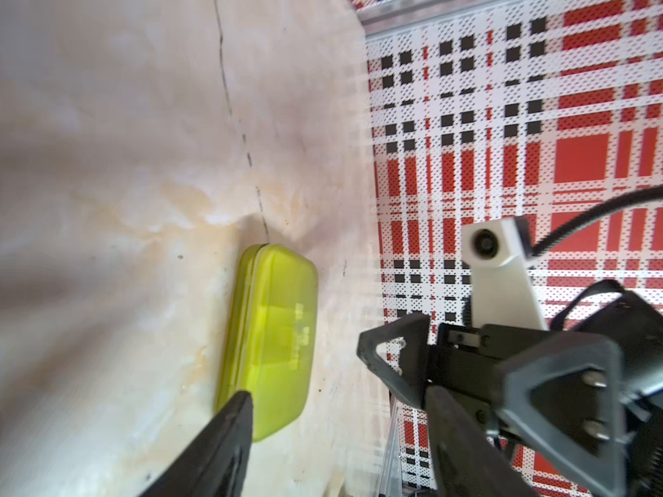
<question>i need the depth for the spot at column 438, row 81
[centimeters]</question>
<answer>The depth is 48.9 cm.</answer>
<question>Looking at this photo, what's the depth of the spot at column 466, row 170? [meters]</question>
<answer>Around 0.509 m.</answer>
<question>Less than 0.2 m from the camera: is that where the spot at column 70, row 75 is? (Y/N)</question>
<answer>Y</answer>
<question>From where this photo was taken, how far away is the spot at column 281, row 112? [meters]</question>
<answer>The spot at column 281, row 112 sits about 0.204 m away.</answer>
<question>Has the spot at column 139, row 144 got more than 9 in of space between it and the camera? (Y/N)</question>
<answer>N</answer>
